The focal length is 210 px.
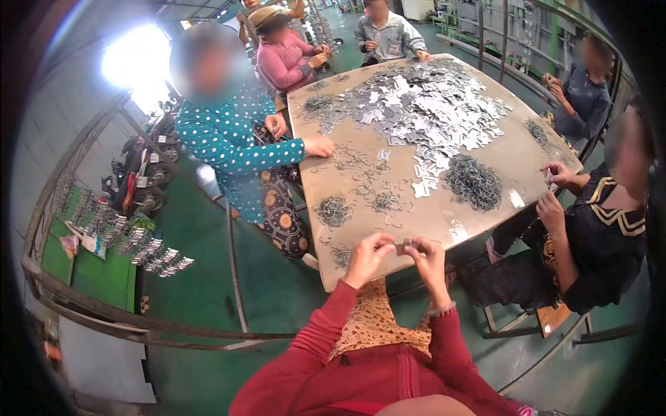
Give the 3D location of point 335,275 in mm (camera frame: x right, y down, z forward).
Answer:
(-6, 167, 549)

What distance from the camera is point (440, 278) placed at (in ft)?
1.213

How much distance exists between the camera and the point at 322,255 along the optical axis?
58.5 centimetres

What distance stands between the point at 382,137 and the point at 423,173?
22.4 cm

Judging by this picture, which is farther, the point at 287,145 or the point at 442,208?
the point at 287,145

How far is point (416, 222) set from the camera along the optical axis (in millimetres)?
558

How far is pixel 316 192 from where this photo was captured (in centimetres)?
70.4

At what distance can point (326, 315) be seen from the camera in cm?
37.7

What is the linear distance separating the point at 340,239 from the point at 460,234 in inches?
13.31

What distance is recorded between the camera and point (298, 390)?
0.529 feet

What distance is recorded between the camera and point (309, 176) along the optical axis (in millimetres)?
752

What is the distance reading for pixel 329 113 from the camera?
36.28 inches

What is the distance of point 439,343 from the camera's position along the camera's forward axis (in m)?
0.324

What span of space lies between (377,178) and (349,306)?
411 millimetres

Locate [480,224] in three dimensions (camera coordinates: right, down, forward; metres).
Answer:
(0.401, 0.035, 0.500)

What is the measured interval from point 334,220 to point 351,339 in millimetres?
342

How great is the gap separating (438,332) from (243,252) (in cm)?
157.6

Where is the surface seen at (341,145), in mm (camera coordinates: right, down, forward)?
(16, -253, 785)

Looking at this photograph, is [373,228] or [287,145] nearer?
[373,228]

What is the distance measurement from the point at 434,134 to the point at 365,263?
551 mm
